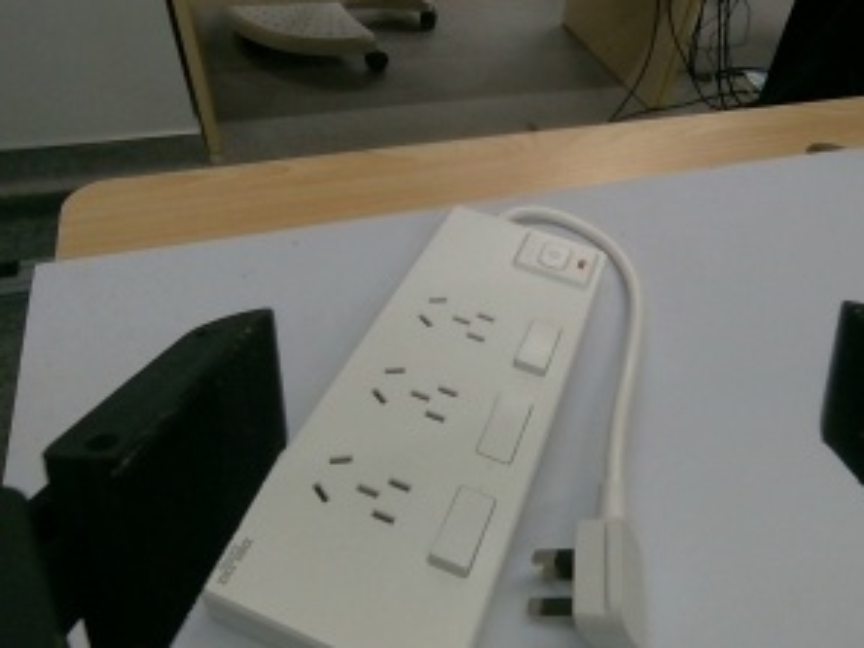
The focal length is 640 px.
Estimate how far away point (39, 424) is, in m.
0.250
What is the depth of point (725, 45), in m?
1.857
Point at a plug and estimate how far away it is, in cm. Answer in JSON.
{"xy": [591, 588], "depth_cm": 19.7}
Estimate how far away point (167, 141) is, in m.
1.376
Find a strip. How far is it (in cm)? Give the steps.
Position in the image: (433, 430)
Edge pixels: (320, 404), (531, 480)
Apparent span = √((531 − 320)² + (480 − 404)²) = 224 px
Physical span ≈ 8.5 cm
Distance = focal length × physical span / apparent span = 640 × 8.5 / 224 = 24.3 cm
